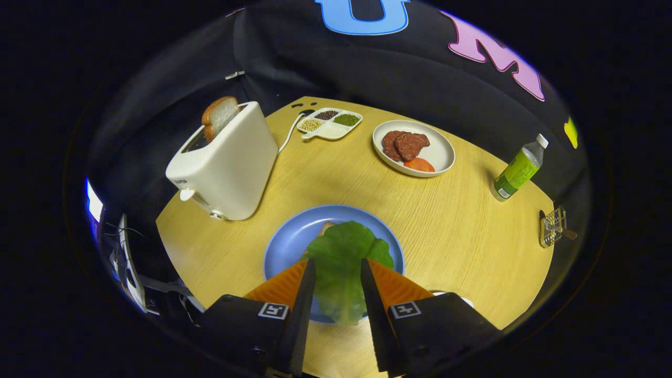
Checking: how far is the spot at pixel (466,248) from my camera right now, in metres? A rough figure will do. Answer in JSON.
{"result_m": 0.23}
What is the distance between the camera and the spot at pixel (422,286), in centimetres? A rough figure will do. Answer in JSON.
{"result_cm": 21}
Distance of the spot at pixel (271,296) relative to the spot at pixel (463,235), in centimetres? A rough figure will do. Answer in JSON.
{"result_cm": 31}
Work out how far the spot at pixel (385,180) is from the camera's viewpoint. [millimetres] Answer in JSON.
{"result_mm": 323}
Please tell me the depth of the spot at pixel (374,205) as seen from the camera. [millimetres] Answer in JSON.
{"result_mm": 295}
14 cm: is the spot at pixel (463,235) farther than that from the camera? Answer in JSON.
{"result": true}
